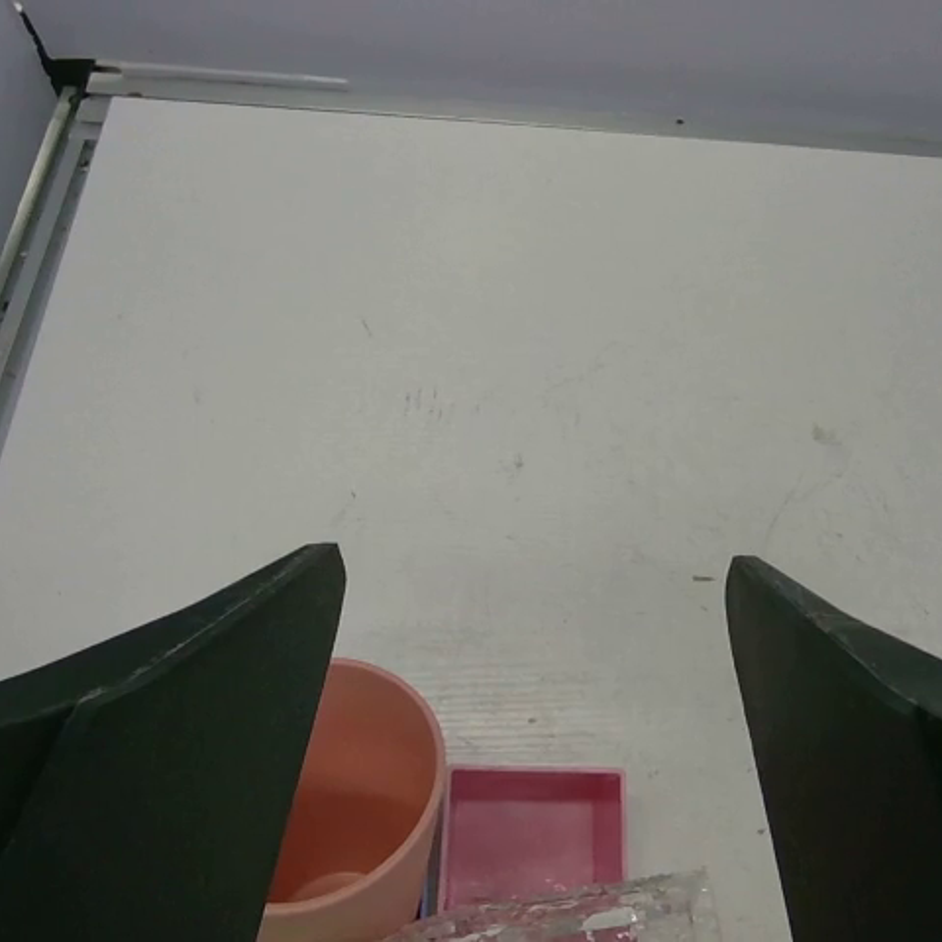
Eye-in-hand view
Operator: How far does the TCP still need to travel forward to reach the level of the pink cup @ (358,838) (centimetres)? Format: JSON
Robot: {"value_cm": 0.6}
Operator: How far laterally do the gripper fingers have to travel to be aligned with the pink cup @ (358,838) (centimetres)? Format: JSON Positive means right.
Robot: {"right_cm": -8.0}
